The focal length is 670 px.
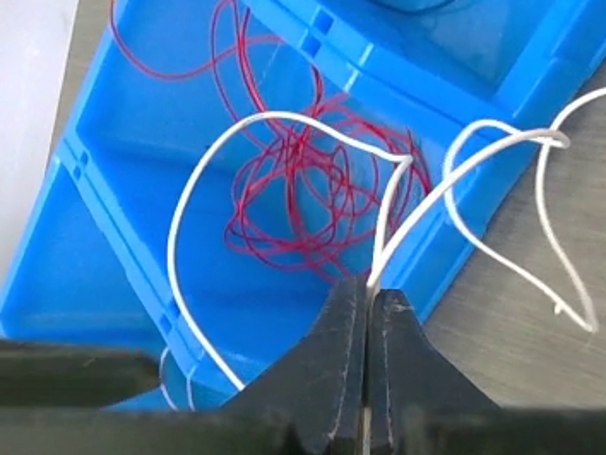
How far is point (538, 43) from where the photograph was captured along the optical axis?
0.259m

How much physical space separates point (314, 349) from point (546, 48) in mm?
203

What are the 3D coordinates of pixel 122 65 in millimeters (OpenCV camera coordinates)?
(-107, -97, 413)

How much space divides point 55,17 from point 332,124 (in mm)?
477

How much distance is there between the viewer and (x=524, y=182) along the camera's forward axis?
319 millimetres

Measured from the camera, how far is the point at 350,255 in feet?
1.298

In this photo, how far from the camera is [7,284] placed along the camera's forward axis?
475mm

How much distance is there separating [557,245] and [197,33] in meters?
0.252

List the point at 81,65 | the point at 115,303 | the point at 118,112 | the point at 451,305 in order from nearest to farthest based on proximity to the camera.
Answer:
the point at 451,305 < the point at 118,112 < the point at 115,303 < the point at 81,65

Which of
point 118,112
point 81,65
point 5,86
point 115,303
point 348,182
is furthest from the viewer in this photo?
point 5,86

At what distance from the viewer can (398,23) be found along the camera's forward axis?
1.242ft

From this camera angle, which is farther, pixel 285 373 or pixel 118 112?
pixel 118 112

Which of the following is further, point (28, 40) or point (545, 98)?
point (28, 40)

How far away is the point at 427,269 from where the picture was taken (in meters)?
0.305

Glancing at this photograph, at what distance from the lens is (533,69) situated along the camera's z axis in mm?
260

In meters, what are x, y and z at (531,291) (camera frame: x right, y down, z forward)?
(0.109, 0.031, 0.311)

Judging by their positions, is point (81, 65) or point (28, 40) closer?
point (81, 65)

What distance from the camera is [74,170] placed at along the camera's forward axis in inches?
16.57

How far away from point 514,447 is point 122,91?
0.420m

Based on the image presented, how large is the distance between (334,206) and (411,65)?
0.165m

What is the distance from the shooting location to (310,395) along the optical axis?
84mm

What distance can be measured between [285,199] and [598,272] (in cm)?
21.2

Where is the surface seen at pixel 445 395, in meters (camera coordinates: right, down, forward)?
(0.018, 0.021, 0.082)
